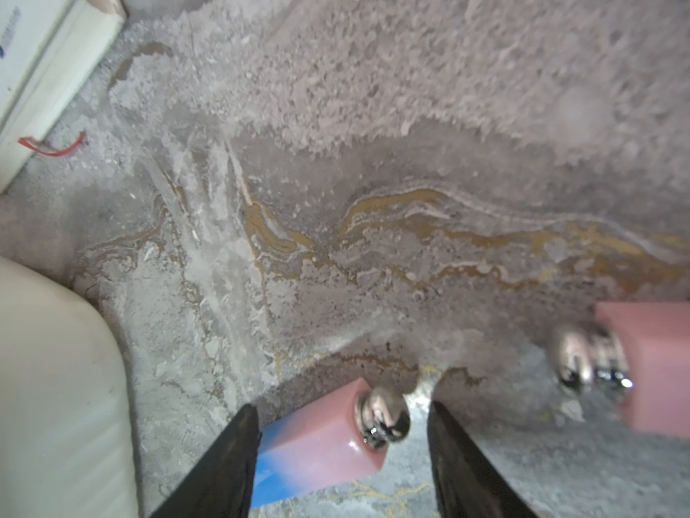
The depth of the spot at pixel (27,175) is 15.5 cm.
The distance from the spot at pixel (604,220) to the lipstick seen at (327,439) is 9.3 cm.
The lipstick seen at (327,439) lies at roughly 9.1 cm from the camera.
